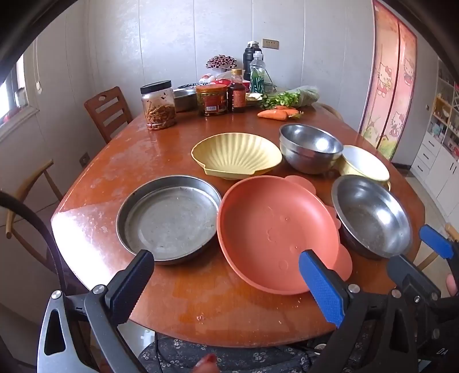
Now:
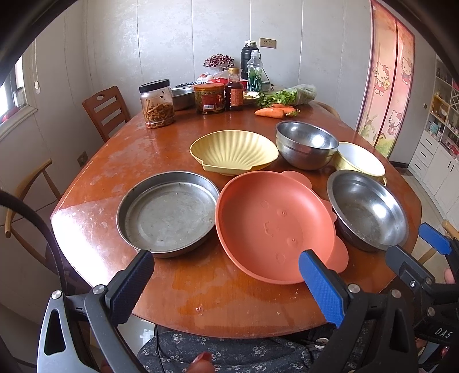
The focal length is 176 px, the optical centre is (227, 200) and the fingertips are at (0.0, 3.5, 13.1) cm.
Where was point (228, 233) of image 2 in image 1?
[230, 240]
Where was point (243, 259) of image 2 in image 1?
[244, 268]
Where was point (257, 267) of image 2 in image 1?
[259, 276]
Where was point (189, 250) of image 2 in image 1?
[190, 258]
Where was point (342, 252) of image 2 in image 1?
[346, 260]
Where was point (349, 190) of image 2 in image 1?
[353, 195]
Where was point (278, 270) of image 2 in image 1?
[280, 278]
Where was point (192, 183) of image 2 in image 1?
[193, 188]
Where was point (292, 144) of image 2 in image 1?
[296, 147]
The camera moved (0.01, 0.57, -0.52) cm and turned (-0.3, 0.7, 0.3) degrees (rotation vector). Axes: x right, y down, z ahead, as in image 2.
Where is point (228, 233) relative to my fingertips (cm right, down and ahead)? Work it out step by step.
In image 1: (230, 240)
Lens distortion: small
Without the rotation = (230, 240) rotated by (0.3, -0.7, -0.3) degrees = (228, 239)
Parallax in y = 239 - 233 = 6 px, too small to triangulate
Depth: about 18.3 cm
Right of the camera = (x - centre x) * depth / focal length = (228 - 227) * 18.3 / 176 = 0.1 cm
Down from the camera = (y - centre y) * depth / focal length = (233 - 200) * 18.3 / 176 = 3.4 cm
Offset = (right, down, depth) - fingertips = (0.1, 3.4, 18.3) - (0.0, 3.5, 13.1) = (0.1, -0.1, 5.2) cm
Between the fingers? no
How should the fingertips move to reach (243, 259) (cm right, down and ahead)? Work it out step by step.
In image 1: (244, 268)
Lens distortion: small
Without the rotation = (244, 268) rotated by (0.3, -0.7, -0.3) degrees = (242, 267)
Parallax in y = 267 - 259 = 8 px, too small to triangulate
Depth: about 16.2 cm
Right of the camera: about 1.5 cm
Down from the camera: about 5.7 cm
Offset = (right, down, depth) - fingertips = (1.5, 5.7, 16.2) - (0.0, 3.5, 13.1) = (1.5, 2.2, 3.1) cm
Between the fingers? no
